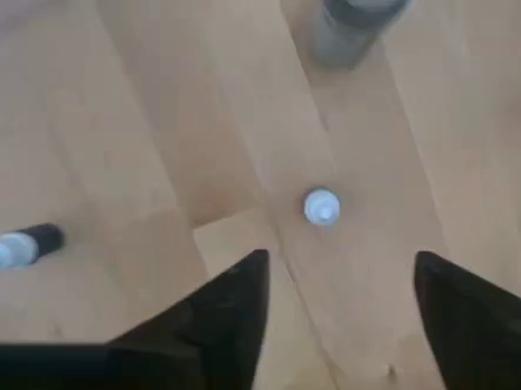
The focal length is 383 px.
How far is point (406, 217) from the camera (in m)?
0.22
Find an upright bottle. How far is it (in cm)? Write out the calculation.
Location: (321, 208)
Edge pixels: (302, 206), (340, 206)
Size in the image = 340 - 302 = 38 px
Physical size: about 2.0 cm
Depth = focal length * physical size / size in the image = 383 * 2.0 / 38 = 20.2 cm
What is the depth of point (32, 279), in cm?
21.0
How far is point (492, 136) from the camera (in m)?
0.21
